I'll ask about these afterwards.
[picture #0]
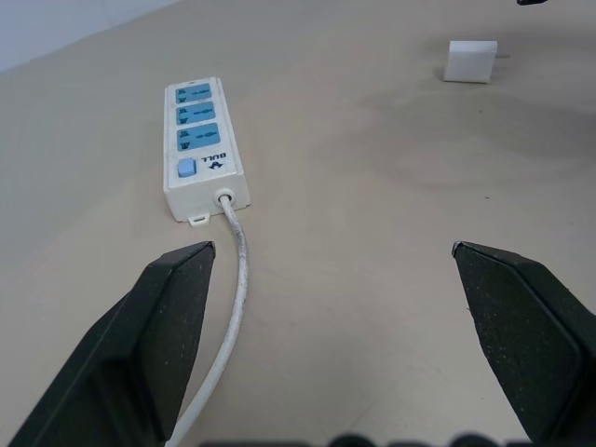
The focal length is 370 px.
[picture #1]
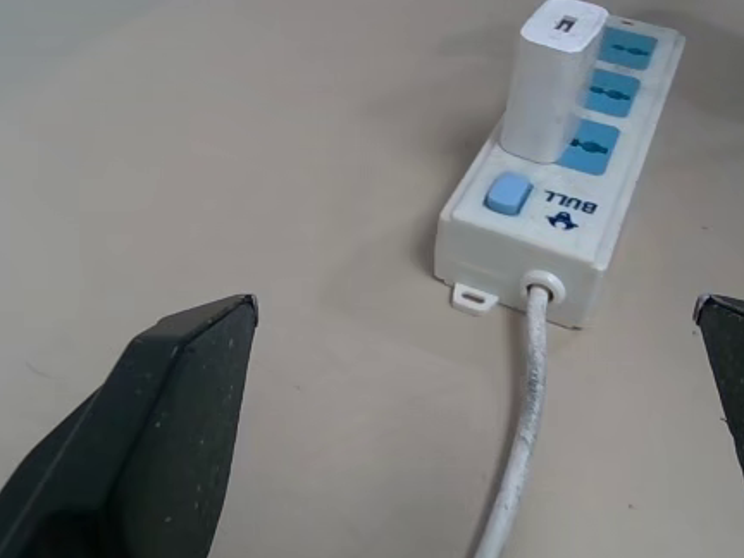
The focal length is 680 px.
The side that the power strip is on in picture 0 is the left.
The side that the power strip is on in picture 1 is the right.
